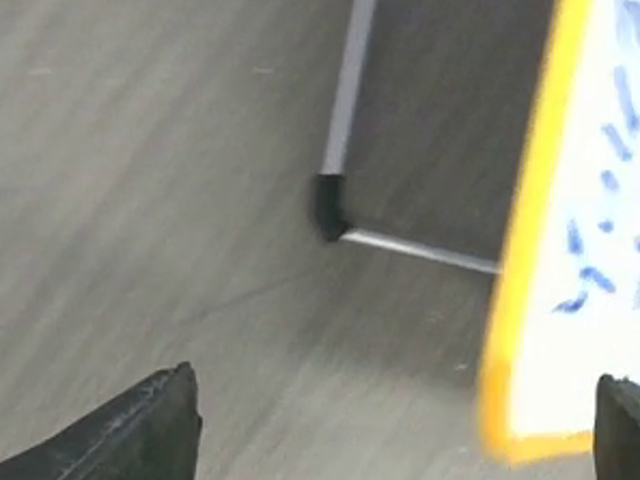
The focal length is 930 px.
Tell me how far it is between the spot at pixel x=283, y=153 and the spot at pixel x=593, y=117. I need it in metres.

0.176 meters

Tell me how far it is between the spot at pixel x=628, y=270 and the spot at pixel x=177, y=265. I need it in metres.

0.166 meters

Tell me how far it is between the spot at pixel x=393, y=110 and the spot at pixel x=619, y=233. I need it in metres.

0.142 meters

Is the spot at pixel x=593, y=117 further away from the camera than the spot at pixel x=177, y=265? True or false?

false

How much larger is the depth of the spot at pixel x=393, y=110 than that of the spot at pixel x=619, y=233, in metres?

By about 0.124 meters.

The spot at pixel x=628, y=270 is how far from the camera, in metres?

I'd estimate 0.260 meters.

